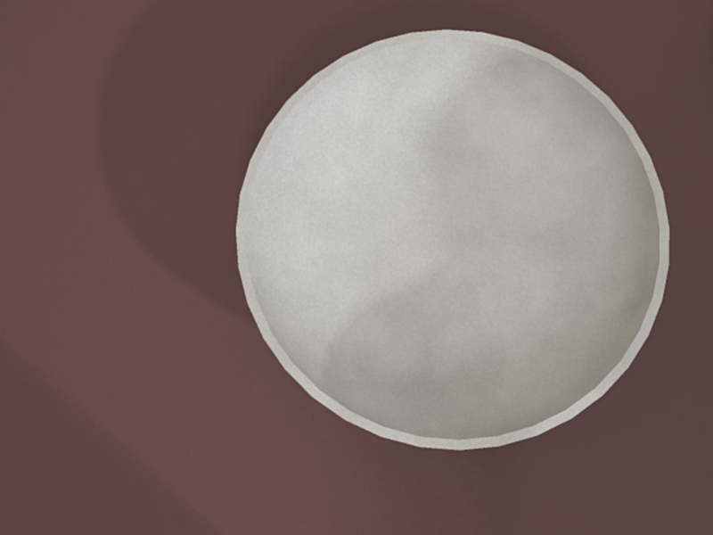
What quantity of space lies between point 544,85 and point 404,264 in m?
0.08

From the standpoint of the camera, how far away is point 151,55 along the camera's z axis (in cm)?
33.6

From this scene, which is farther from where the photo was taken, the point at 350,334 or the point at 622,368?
the point at 350,334

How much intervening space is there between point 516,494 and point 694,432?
0.213ft

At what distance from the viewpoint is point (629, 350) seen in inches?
10.93

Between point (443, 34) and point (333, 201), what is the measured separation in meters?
0.07

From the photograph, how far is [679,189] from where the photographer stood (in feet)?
1.07

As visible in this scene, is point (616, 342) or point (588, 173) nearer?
point (616, 342)

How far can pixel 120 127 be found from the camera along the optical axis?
13.00 inches

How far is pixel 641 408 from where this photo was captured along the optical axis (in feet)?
1.01

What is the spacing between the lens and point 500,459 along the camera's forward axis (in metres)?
0.30

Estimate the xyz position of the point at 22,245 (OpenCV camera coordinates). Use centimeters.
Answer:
(-11.9, -0.8, 32.1)

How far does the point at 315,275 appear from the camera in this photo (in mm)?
310

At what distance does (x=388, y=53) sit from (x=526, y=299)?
9.7cm

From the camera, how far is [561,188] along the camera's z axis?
316mm

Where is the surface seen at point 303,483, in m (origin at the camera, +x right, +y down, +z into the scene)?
(-0.018, 0.073, 0.303)

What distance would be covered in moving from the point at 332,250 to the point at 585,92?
0.330 feet

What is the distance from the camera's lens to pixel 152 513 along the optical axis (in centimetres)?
30.1

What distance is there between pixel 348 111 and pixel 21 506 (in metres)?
0.17

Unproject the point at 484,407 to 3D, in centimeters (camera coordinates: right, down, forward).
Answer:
(4.2, 4.6, 29.2)

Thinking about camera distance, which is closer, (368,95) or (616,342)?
(616,342)
